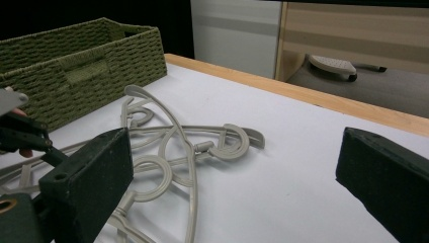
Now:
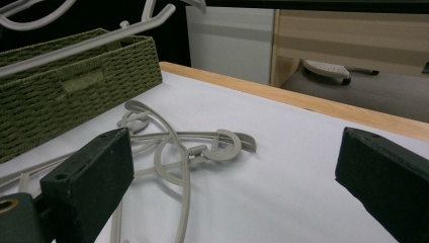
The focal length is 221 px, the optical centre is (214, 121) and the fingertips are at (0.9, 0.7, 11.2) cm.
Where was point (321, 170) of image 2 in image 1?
[331, 169]
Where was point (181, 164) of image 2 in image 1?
[187, 160]
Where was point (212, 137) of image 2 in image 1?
[219, 132]
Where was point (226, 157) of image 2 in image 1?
[233, 155]
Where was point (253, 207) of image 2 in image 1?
[261, 206]
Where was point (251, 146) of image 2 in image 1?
[259, 142]
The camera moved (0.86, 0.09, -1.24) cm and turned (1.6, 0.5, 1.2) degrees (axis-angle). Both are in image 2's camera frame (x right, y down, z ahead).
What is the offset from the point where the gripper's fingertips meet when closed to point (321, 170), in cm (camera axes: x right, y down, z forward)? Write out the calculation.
Match in image 1: (331, 169)
Lens distortion: small
With the camera's turn undone = (331, 169) rotated by (-1.6, -0.5, -1.2) degrees = (330, 173)
Disparity in x = 330 - 321 = 9 px, too small to triangulate
Depth by eye ~ 31.7 cm
Right of the camera ~ 15.5 cm
Down from the camera ~ 7.1 cm
From the fingertips = (right, down, depth) - fingertips = (15.5, 7.1, 31.7) - (0.9, 0.7, 11.2) = (14.6, 6.4, 20.5) cm
Between the fingers? no
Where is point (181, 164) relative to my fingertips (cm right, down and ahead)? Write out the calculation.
Match in image 1: (187, 160)
Lens distortion: small
With the camera's turn undone = (187, 160) rotated by (-1.6, -0.5, -1.2) degrees = (186, 167)
Disparity in x = 186 - 181 = 5 px, too small to triangulate
Depth by eye ~ 32.4 cm
Right of the camera = (x - centre x) * depth / focal length = (181 - 214) * 32.4 / 221 = -4.8 cm
Down from the camera = (y - centre y) * depth / focal length = (164 - 121) * 32.4 / 221 = 6.3 cm
From the fingertips = (right, down, depth) - fingertips = (-4.8, 6.3, 32.4) - (0.9, 0.7, 11.2) = (-5.7, 5.6, 21.2) cm
Between the fingers? no
